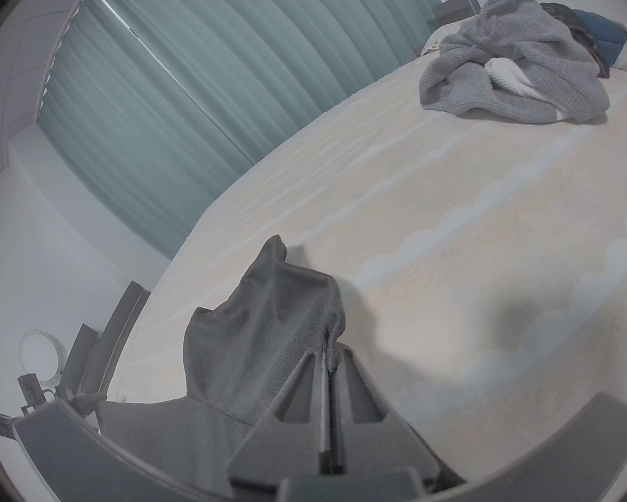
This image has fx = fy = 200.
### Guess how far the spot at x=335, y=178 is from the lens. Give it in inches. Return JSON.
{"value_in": 9.3}

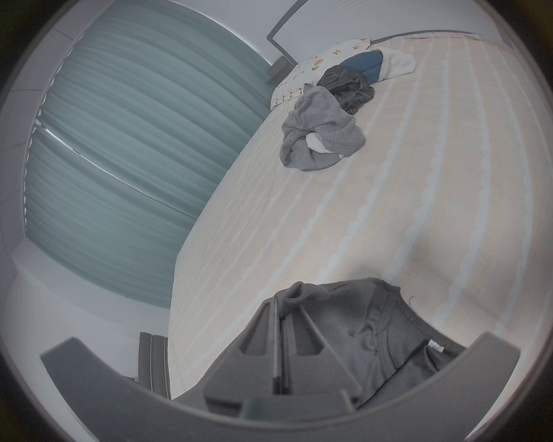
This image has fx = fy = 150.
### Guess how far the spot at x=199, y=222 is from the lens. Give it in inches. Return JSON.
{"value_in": 41.2}

